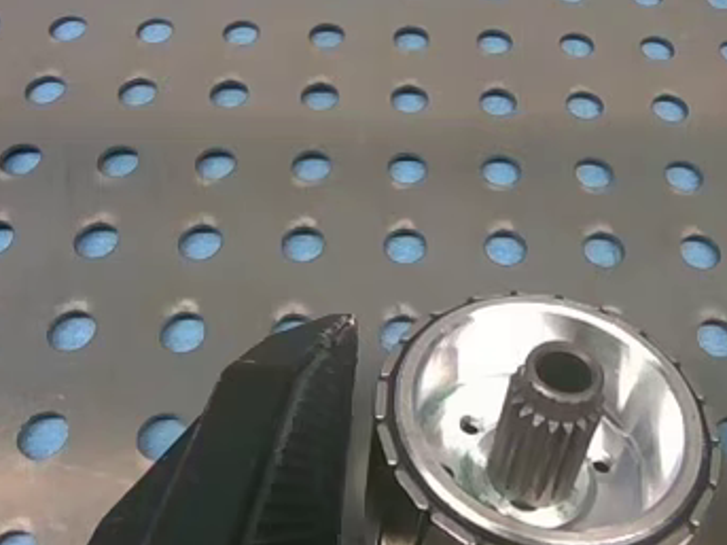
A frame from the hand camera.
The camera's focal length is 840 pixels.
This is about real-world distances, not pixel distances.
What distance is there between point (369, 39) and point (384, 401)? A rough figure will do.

10 centimetres

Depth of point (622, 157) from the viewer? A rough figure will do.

14 centimetres

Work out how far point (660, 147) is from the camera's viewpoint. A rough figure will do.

15 centimetres

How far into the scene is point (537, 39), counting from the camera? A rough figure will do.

16 centimetres

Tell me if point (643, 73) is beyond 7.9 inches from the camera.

No

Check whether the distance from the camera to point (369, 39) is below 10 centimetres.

No

